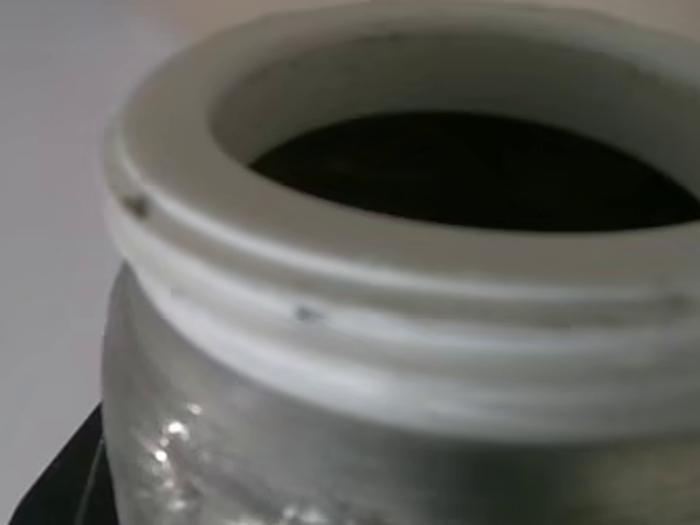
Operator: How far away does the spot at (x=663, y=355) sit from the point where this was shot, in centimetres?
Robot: 7.7 cm.
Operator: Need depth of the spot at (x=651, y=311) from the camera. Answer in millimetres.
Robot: 78 mm.
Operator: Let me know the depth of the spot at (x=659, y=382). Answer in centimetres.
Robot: 7.6 cm.
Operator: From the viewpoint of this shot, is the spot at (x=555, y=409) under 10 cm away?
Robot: Yes.
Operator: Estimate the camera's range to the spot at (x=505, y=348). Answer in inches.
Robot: 2.9 in.
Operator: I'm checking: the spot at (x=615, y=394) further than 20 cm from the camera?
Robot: No.
